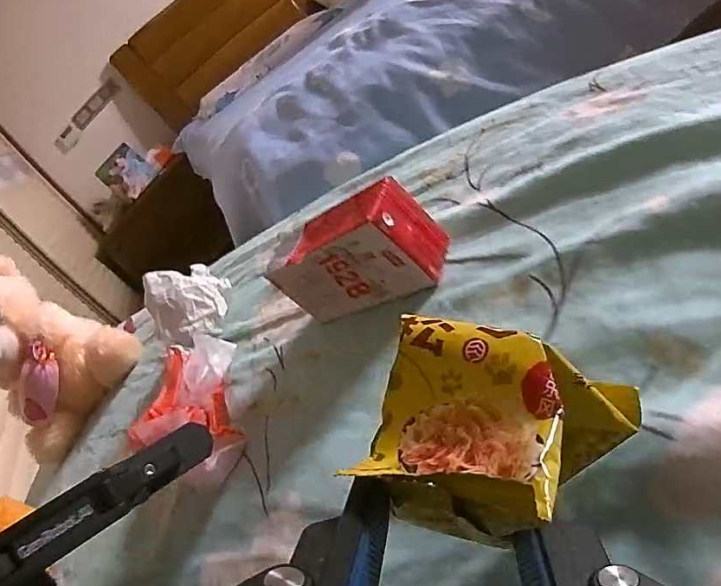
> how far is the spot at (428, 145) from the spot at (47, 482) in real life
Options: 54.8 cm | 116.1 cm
54.8 cm
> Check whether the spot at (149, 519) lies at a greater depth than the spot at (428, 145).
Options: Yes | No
No
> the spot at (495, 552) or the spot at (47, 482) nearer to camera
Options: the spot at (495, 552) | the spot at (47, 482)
the spot at (495, 552)
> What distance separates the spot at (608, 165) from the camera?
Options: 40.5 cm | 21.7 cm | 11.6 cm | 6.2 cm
21.7 cm
